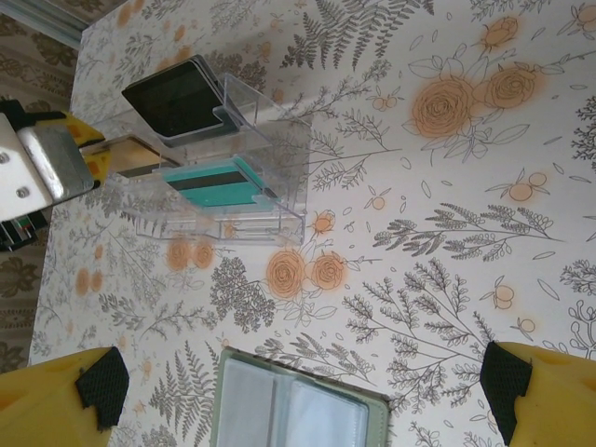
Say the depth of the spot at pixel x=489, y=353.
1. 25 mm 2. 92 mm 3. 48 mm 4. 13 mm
2
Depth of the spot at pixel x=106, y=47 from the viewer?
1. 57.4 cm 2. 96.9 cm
1
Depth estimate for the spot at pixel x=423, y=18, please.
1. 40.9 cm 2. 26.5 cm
2
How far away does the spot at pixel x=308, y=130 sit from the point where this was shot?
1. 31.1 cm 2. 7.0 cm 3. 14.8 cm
1
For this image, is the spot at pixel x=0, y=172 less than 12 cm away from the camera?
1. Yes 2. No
2
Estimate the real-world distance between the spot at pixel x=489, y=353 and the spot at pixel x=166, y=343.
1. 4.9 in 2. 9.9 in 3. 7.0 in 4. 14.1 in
4
